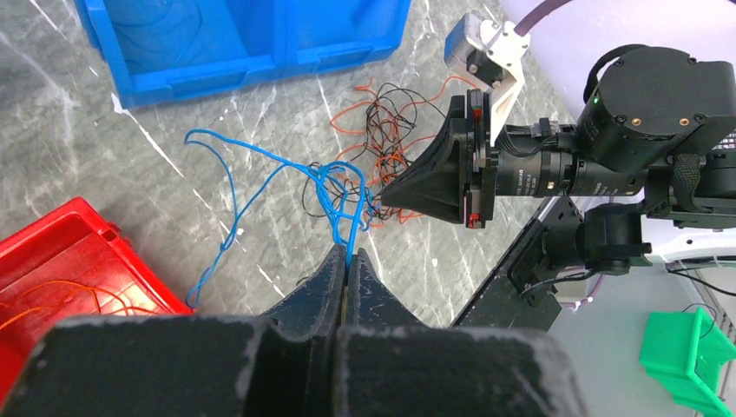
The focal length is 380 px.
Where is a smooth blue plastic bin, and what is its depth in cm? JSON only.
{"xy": [185, 48], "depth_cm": 38.9}
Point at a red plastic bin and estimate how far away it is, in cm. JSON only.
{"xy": [69, 248], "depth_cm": 31.4}
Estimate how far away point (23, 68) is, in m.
0.33
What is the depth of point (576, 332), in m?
0.58
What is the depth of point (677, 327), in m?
0.62
